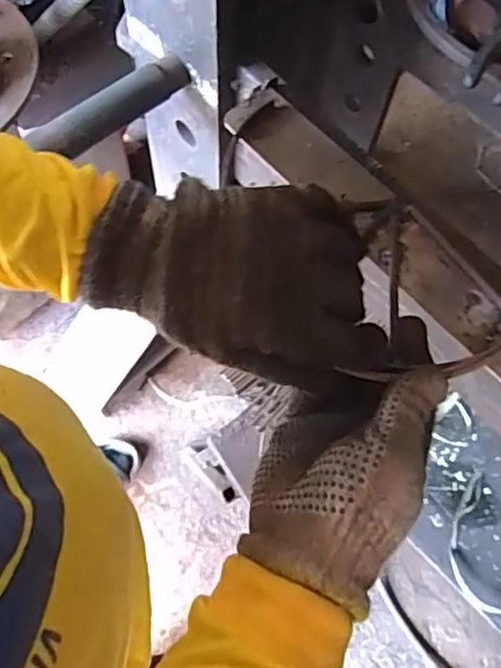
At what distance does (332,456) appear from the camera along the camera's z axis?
33.8 centimetres

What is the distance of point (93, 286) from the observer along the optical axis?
333 mm

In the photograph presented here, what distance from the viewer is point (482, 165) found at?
5.093 feet

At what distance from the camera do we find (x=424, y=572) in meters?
1.271

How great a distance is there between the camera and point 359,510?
32.4cm

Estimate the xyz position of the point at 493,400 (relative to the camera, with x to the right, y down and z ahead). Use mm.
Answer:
(198, 46, 524)

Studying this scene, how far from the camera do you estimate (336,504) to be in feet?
1.068

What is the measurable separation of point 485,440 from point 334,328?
0.709 m

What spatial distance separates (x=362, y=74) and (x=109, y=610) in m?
0.680

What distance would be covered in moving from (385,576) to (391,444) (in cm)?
104.2

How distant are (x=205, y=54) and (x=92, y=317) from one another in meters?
1.039

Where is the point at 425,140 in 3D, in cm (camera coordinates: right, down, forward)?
(47.5, -53.5, 160.2)

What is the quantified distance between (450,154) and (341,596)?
1495 millimetres

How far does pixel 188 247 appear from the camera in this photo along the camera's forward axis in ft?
1.066

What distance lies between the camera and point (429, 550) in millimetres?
905

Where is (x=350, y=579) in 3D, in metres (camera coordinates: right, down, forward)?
(0.047, 0.110, 0.322)

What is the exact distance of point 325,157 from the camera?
1.403 ft
